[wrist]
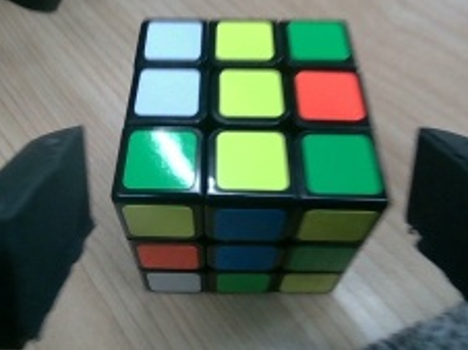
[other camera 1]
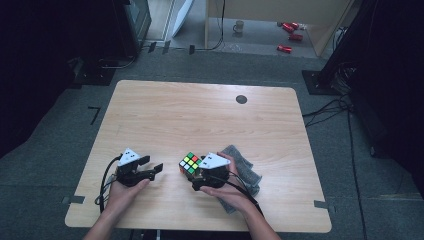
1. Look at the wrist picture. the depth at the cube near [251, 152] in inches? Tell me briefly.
Roughly 3.7 in from the viewpoint.
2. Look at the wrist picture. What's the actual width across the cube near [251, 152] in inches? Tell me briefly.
Somewhere near 2.1 in.
